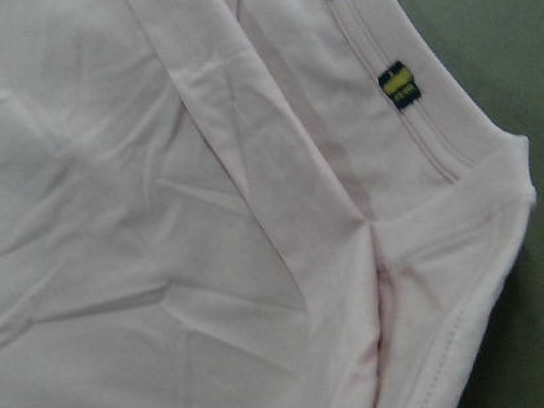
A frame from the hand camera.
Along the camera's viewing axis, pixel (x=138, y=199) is 0.278 m out.
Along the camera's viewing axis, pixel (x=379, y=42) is 0.247 m out.
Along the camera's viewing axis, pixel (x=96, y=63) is 0.286 m out.
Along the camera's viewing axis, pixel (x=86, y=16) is 0.287 m out.
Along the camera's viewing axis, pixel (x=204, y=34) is 0.270 m out.
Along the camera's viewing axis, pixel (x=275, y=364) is 0.261 m out.
